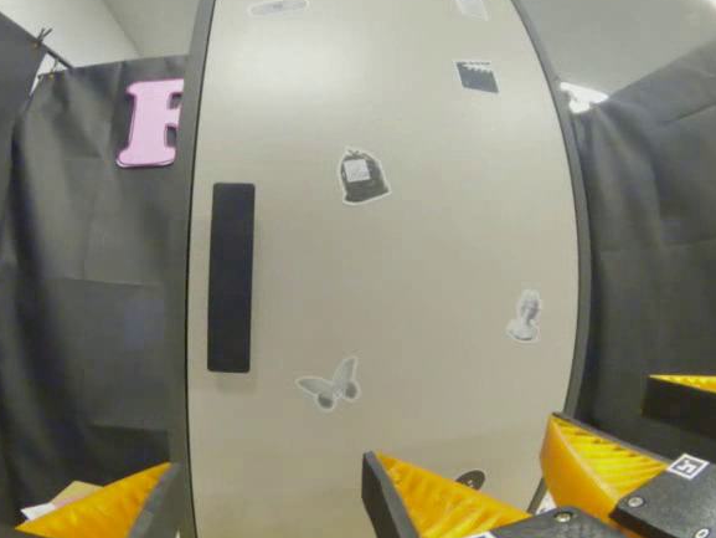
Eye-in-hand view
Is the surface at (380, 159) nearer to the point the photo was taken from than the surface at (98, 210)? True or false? true
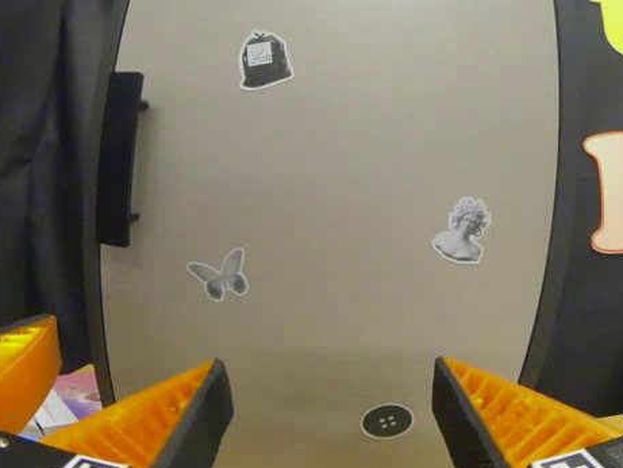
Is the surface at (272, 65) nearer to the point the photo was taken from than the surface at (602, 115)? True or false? true
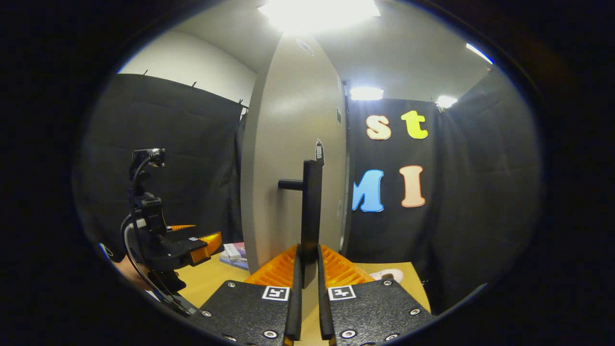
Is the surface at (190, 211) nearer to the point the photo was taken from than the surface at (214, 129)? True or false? true
